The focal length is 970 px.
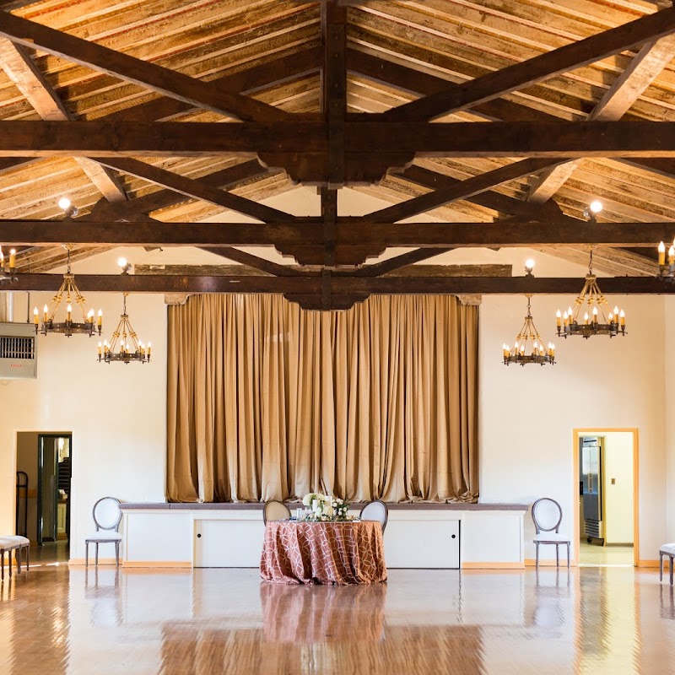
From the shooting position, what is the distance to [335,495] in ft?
43.9

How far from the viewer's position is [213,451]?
13.4 m

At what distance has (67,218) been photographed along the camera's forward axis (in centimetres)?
895

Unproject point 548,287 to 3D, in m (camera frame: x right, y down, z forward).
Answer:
(2.49, -0.59, 11.42)

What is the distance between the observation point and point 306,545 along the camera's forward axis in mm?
11438

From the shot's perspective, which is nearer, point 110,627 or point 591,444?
point 110,627

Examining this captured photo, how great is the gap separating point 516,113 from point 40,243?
4.46 m

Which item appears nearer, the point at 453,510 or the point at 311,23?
the point at 311,23

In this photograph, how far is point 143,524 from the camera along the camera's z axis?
42.8ft

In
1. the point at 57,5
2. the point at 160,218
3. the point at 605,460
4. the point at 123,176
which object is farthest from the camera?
the point at 605,460

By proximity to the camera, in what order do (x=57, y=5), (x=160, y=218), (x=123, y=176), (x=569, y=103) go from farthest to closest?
(x=160, y=218)
(x=123, y=176)
(x=569, y=103)
(x=57, y=5)

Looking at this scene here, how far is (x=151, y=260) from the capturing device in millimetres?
13469

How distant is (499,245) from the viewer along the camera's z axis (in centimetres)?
891

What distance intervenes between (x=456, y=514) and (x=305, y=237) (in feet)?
18.4

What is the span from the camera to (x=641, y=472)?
1343cm

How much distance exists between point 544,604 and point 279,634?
125 inches

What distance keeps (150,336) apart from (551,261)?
570 cm

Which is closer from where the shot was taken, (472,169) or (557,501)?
(472,169)

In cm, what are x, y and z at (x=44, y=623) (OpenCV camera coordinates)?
(-266, 259, 876)

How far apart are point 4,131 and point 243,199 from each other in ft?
9.00

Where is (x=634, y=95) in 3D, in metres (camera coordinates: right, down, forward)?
(2.08, -1.70, 6.80)

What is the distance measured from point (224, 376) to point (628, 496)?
7.45 metres

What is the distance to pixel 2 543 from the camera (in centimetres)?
1184
